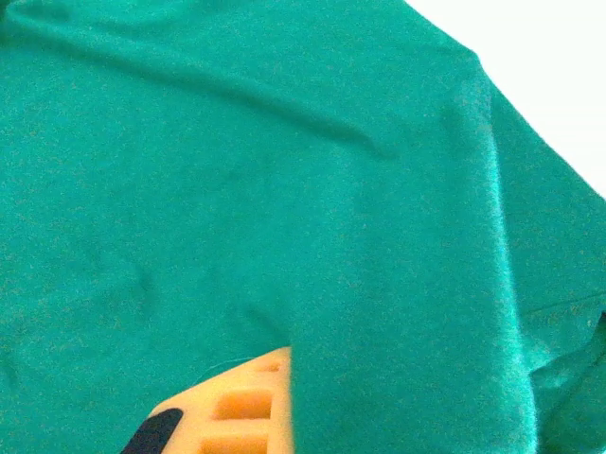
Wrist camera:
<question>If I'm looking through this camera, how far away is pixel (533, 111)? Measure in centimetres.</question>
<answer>23.6 centimetres</answer>
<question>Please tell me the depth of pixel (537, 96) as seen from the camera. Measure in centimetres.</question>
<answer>24.1 centimetres</answer>
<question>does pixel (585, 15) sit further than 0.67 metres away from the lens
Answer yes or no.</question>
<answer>No</answer>
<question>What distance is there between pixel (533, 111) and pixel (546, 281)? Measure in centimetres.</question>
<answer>11.7 centimetres</answer>
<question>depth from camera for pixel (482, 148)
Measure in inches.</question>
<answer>8.1 inches</answer>
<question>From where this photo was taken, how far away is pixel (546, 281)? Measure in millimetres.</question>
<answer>185 millimetres</answer>
